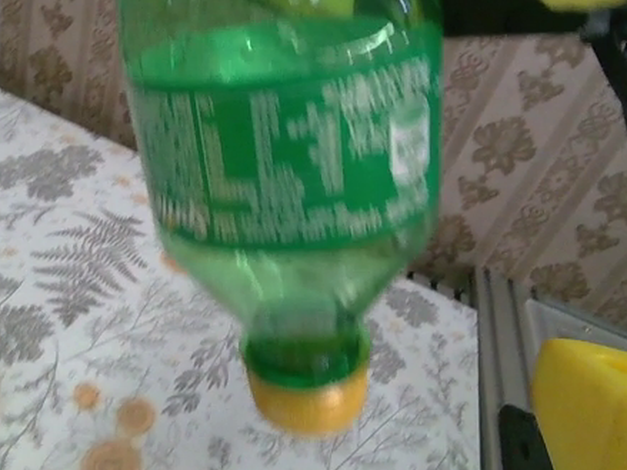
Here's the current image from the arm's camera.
**to point at the colourful label at pixel (316, 162) how must the gripper move in left right and up down**
right by 1.1 centimetres; up by 3.4 centimetres

**In your own frame, how far and which ways do you need to move to touch the translucent green plastic bottle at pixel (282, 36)?**
right by 0.5 centimetres; up by 5.3 centimetres; forward by 1.4 centimetres

**How much approach distance remains between the fingertips and the colourful label at pixel (316, 162)?**
1.1 centimetres

